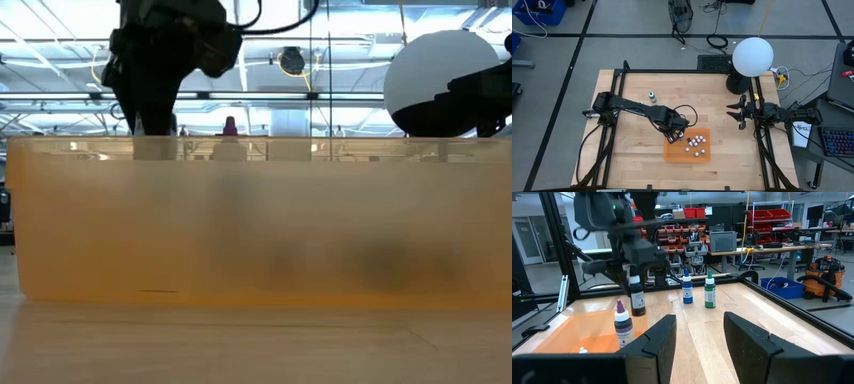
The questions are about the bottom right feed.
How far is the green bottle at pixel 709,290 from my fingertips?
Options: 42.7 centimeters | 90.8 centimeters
42.7 centimeters
